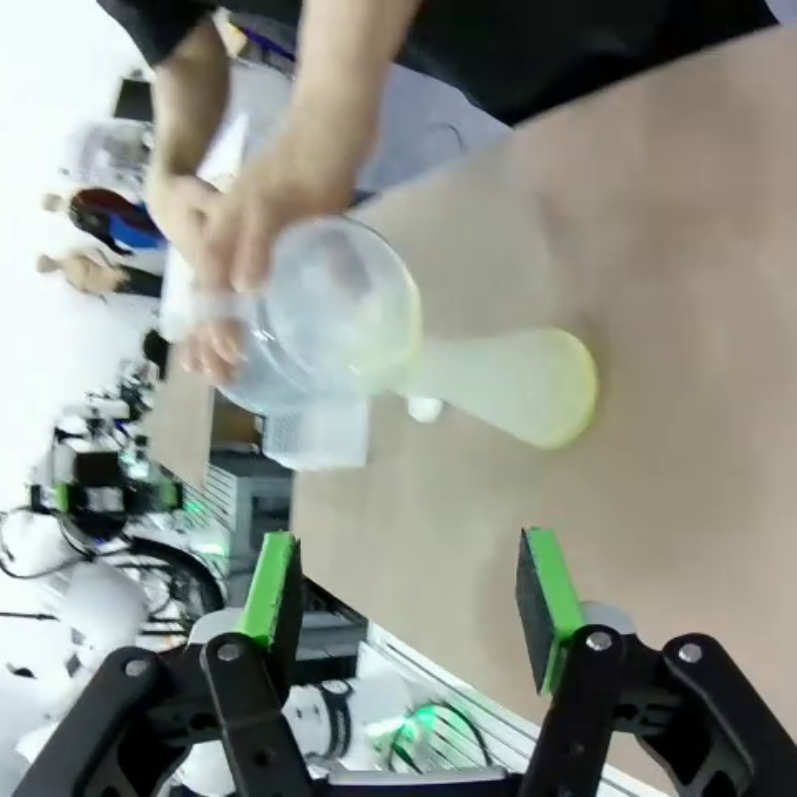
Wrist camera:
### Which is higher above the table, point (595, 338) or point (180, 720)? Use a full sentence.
Of point (595, 338) and point (180, 720), point (180, 720) is higher.

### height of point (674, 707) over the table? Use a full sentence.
Measured up from the table, point (674, 707) is at 30.3 centimeters.

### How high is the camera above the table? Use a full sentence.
The lens's height over the table is 39.7 centimeters.

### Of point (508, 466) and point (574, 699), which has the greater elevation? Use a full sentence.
Of point (508, 466) and point (574, 699), point (574, 699) is higher.

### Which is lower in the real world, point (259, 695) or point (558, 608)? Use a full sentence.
The one that's lower is point (558, 608).

